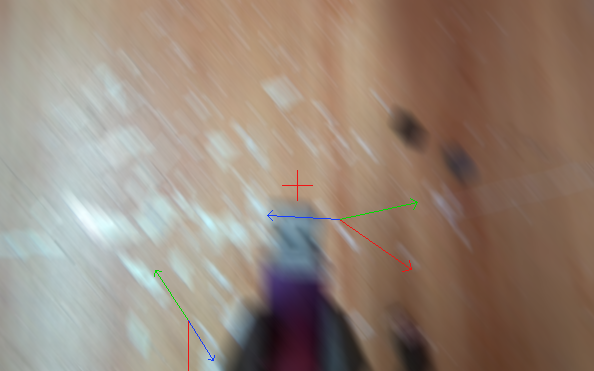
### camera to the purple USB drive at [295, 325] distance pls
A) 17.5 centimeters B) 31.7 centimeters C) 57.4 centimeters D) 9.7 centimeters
D

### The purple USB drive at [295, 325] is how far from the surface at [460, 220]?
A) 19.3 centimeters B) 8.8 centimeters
A

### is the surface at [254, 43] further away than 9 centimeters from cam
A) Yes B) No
A

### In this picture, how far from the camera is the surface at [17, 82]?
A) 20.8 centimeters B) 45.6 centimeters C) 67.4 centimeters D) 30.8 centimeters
A

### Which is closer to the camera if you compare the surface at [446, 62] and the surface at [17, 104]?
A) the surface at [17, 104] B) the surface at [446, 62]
A

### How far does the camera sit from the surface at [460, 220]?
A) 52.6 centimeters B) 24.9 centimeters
B

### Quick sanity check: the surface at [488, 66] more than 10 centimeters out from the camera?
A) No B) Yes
B

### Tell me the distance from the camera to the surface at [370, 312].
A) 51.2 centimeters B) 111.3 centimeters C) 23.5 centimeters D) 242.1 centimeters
C

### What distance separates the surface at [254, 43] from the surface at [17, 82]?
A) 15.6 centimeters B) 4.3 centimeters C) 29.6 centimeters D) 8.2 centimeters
A

